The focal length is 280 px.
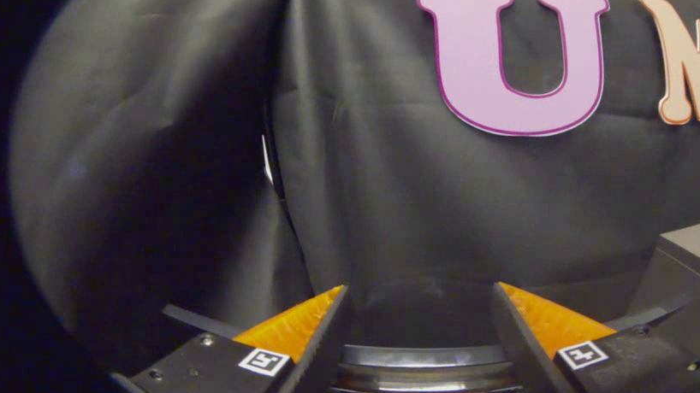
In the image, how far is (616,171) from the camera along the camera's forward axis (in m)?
0.235

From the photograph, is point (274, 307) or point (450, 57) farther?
point (274, 307)

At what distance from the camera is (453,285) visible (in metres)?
0.354

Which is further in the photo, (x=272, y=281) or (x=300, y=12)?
(x=272, y=281)

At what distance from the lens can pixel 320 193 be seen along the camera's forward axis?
14.54 inches

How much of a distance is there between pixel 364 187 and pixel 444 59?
0.205 meters

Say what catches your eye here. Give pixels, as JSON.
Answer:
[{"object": "washing machine", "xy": [423, 374]}]

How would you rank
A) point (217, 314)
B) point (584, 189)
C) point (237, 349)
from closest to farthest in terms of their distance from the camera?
point (237, 349), point (584, 189), point (217, 314)

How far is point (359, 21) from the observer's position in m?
0.291

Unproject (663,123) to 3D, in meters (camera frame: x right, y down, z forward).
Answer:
(0.406, -0.110, 0.179)

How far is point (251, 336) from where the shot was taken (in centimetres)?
9.9

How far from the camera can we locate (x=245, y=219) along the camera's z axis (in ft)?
1.252

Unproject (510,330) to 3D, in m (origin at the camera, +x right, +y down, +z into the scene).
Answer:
(0.064, 0.069, 0.094)

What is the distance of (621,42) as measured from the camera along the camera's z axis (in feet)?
0.561

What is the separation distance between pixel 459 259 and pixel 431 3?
38.2 cm

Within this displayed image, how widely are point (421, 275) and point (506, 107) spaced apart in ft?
0.903

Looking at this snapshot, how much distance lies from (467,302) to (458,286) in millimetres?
35

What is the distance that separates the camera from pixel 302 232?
394mm
